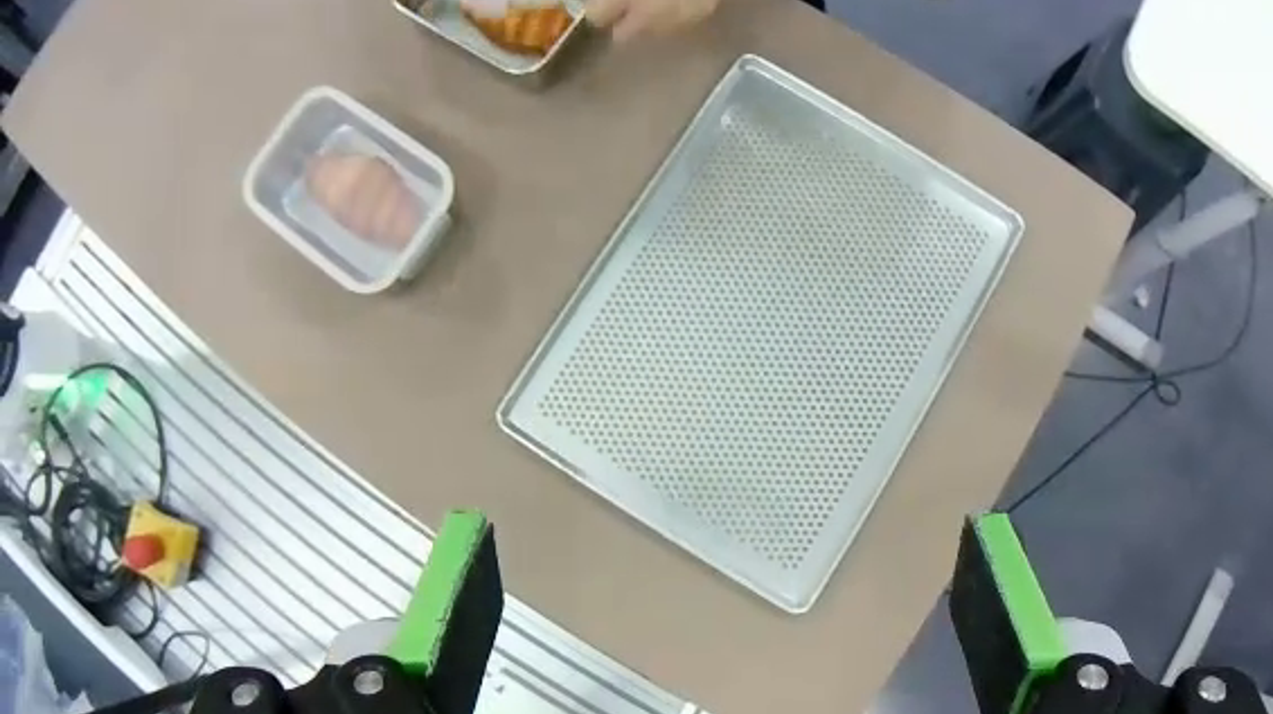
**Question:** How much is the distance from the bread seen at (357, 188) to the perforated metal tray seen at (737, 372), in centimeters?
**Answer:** That's roughly 37.2 cm.

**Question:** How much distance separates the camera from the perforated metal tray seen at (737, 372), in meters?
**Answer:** Its depth is about 0.687 m.

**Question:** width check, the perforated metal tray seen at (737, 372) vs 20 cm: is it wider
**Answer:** Yes

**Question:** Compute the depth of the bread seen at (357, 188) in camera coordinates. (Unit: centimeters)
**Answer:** About 66.3 cm from the camera.

